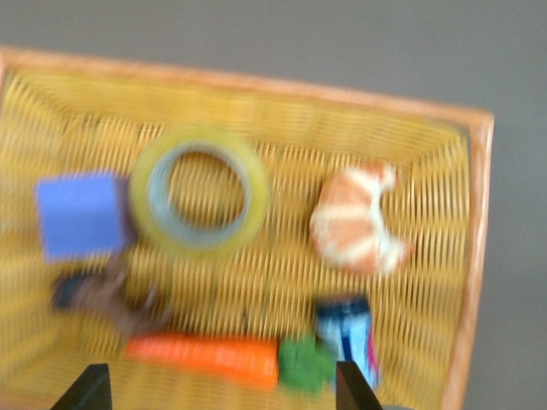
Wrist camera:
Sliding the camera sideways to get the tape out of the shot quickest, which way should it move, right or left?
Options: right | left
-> right
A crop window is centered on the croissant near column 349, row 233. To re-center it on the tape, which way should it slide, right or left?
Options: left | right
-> left
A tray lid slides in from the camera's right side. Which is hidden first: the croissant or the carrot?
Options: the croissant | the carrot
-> the croissant
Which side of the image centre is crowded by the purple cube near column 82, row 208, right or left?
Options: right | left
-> left
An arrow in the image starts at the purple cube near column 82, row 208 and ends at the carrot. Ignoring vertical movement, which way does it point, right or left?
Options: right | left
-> right
